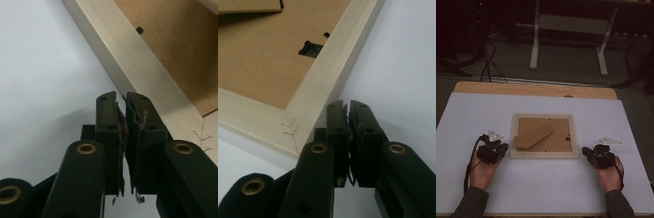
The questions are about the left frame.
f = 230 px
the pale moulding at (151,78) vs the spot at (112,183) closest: the spot at (112,183)
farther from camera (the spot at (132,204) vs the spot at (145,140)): the spot at (132,204)
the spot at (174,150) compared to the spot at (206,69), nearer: the spot at (174,150)
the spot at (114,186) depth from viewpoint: 81 millimetres
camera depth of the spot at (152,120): 85 millimetres
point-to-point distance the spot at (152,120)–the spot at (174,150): 16 millimetres
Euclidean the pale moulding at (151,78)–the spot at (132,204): 67 millimetres
